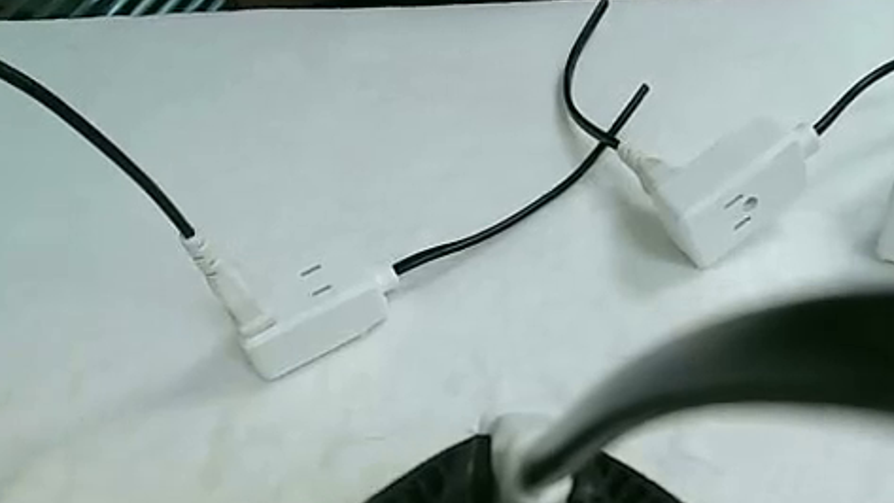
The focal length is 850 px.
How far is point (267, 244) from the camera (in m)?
0.33
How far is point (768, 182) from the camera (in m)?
0.28
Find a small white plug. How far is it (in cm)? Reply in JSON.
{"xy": [713, 201], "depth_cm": 27.0}
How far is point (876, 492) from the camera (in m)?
0.23
